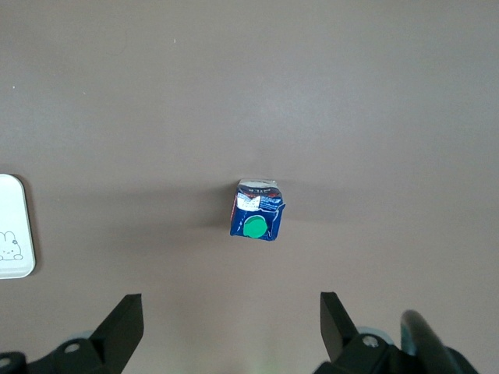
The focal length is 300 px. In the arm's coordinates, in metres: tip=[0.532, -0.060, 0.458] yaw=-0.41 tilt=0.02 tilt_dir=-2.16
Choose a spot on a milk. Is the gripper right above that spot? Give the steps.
Milk: pixel (256, 213)
Going straight down, the gripper lands at: (242, 205)
Error right in the image ≈ 0.020 m
Error up in the image ≈ -0.011 m
Image right, in the arm's axes = (cos(yaw), sin(yaw)) = (cos(-0.41), sin(-0.41)) = (0.917, -0.399)
Image up, in the arm's axes = (-sin(yaw), cos(yaw)) = (0.399, 0.917)
Move = error right * image right + error up * image up = 0.020 * (0.917, -0.399) + (-0.011) * (0.399, 0.917) = (0.014, -0.018) m
Target = tip + move = (0.532, -0.060) + (0.014, -0.018) = (0.546, -0.078) m
Distance to move = sqrt(0.014^2 + (-0.018)^2) = 0.023 m
Lined up (within 0.02 m)? 0.023 >= 0.02, so no
